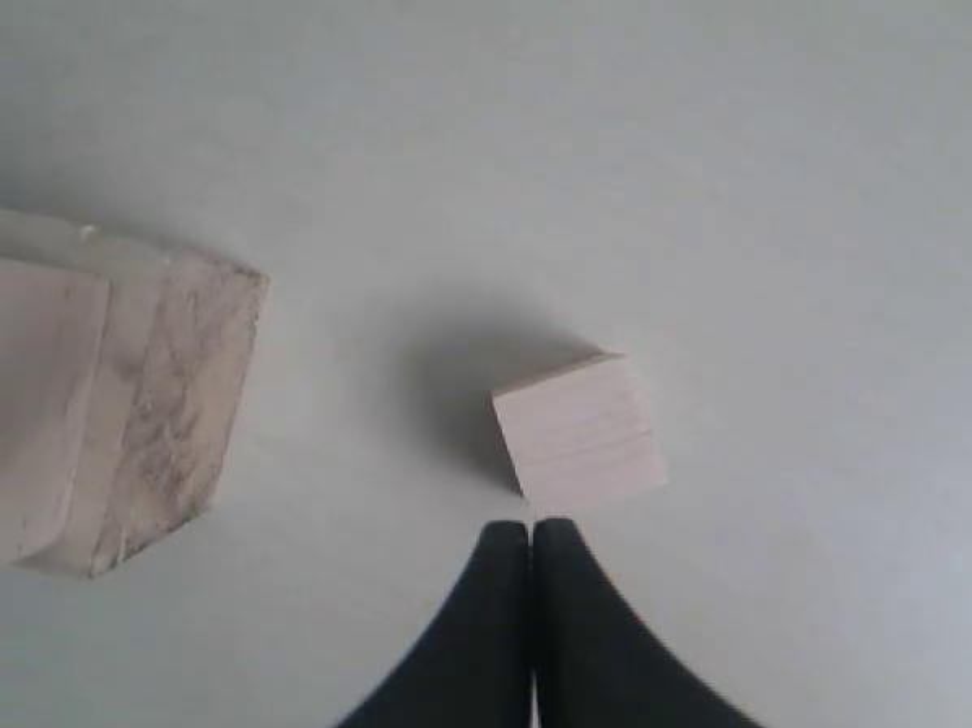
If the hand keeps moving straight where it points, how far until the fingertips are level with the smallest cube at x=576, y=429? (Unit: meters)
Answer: Approximately 0.100 meters
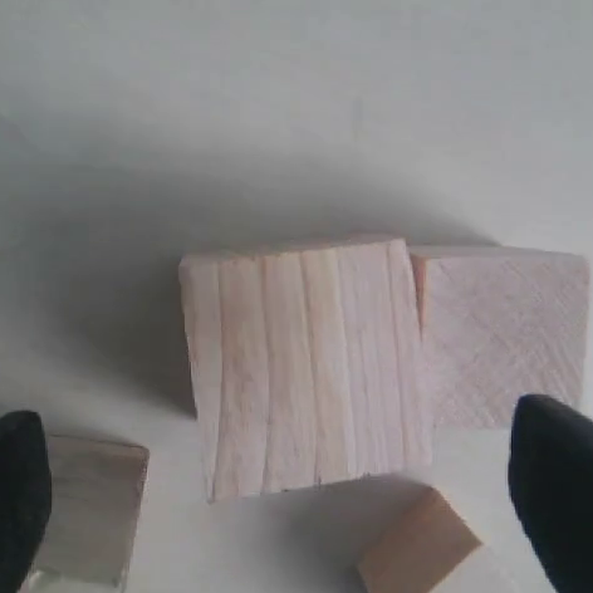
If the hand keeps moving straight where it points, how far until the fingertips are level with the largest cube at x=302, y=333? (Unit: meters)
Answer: Approximately 0.039 meters
